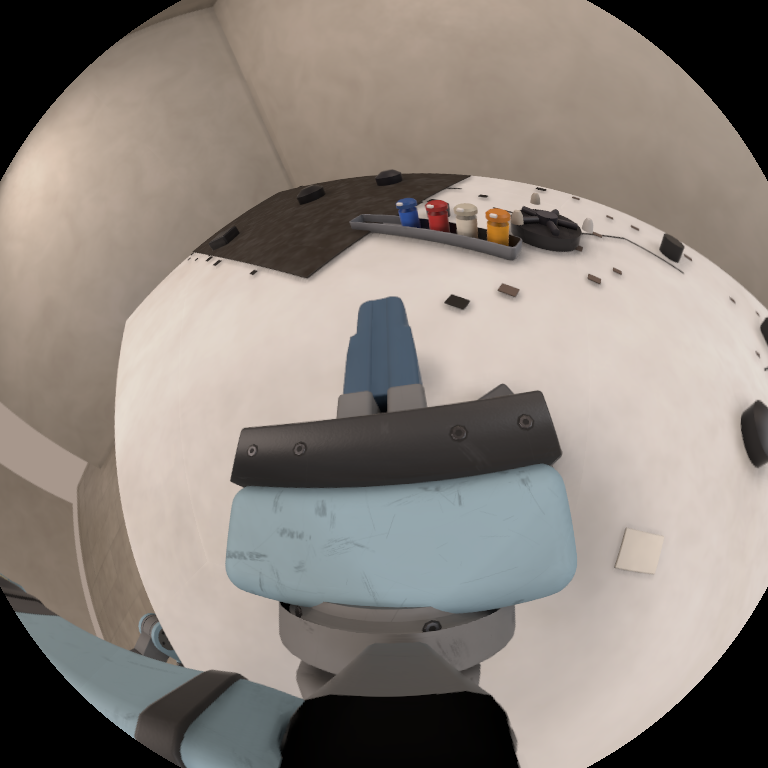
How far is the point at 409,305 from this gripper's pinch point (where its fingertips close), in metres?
0.249

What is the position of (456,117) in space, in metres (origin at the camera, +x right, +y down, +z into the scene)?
(0.376, -1.384, 0.812)

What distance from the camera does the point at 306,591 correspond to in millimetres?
46

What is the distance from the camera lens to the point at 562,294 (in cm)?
30.7

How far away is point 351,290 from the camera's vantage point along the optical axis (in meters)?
0.416

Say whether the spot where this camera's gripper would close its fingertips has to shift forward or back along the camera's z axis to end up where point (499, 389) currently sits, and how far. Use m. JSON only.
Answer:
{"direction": "forward", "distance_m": 0.097}

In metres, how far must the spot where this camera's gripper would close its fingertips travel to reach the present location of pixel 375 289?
0.300

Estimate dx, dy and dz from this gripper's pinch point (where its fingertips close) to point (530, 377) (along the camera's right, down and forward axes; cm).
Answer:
(15.8, 2.1, 12.7)

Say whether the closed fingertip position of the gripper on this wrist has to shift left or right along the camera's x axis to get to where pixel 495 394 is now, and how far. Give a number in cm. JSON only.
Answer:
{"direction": "right", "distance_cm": 9.9}

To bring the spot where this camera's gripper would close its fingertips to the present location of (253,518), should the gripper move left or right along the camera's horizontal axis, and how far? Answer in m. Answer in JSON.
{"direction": "left", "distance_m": 0.038}

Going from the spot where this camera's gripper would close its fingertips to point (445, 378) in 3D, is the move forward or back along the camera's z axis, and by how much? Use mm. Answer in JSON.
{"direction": "forward", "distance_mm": 153}

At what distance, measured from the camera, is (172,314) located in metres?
0.661

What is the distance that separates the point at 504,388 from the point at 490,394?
0.050 feet

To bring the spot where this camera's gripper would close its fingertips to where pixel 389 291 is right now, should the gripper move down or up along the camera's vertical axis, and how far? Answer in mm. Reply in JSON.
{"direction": "up", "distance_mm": 116}

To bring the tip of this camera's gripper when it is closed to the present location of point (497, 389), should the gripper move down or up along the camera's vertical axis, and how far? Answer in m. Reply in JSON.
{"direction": "down", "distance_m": 0.033}

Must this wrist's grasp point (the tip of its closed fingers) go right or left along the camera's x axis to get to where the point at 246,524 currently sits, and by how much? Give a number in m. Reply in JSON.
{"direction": "left", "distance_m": 0.040}

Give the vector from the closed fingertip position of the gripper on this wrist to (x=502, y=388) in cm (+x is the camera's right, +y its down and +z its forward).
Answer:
(10.7, 3.2, 9.7)

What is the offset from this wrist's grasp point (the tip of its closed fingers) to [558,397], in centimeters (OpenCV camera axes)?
(18.2, 4.2, 10.5)
